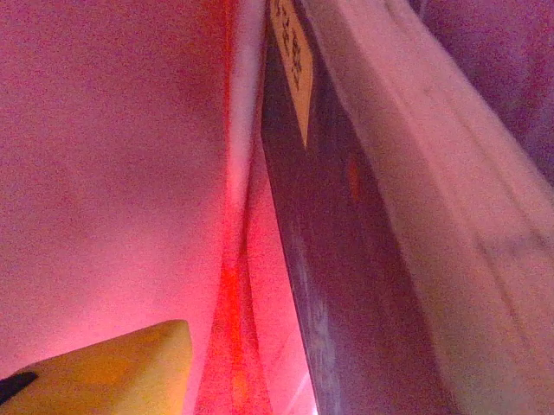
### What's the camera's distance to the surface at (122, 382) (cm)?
About 6.1 centimeters from the camera.

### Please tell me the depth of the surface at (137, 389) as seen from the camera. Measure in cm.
I'd estimate 6.2 centimeters.

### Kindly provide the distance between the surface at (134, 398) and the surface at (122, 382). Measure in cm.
Somewhere around 0.4 centimeters.

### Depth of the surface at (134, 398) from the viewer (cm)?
Roughly 6.1 centimeters.

